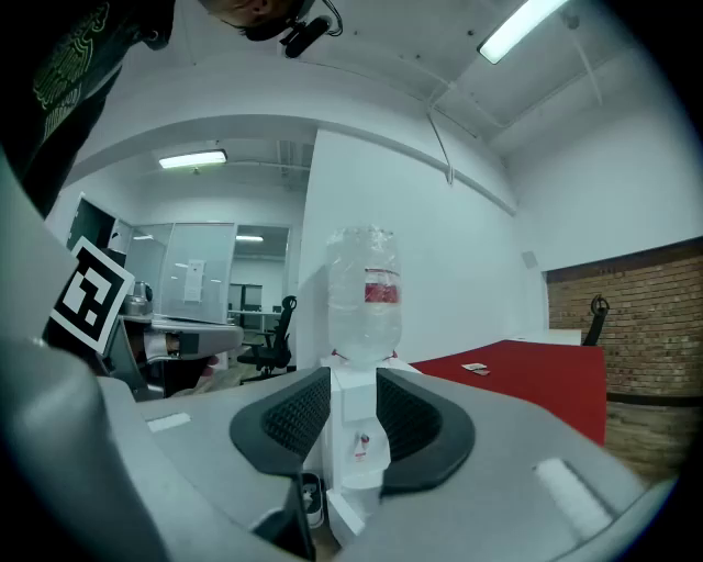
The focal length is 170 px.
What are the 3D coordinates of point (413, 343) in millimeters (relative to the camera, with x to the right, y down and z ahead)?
(304, 306, 775)

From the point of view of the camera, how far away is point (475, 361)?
683 mm

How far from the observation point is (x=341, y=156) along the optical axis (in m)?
0.798

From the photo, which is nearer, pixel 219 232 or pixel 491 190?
pixel 491 190

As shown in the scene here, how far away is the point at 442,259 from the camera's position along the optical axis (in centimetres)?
89.4

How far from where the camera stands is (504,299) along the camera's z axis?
3.520 ft

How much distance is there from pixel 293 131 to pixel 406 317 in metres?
1.273

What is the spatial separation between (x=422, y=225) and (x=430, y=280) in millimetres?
318

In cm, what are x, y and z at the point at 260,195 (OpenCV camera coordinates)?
(-147.3, -138.0, 229.6)

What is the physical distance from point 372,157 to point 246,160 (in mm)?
2111

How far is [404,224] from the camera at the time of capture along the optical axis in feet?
2.784

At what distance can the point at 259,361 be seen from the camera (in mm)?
1556

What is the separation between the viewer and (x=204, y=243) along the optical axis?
7.068ft

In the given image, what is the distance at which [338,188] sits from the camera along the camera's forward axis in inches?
30.26

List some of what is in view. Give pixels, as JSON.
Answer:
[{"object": "door", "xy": [339, 510]}, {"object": "dispenser", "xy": [358, 438]}]

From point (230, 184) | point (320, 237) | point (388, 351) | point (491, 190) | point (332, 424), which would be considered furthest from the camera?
point (230, 184)

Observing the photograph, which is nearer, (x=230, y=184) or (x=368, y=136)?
(x=368, y=136)

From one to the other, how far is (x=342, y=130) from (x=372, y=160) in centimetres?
28.9
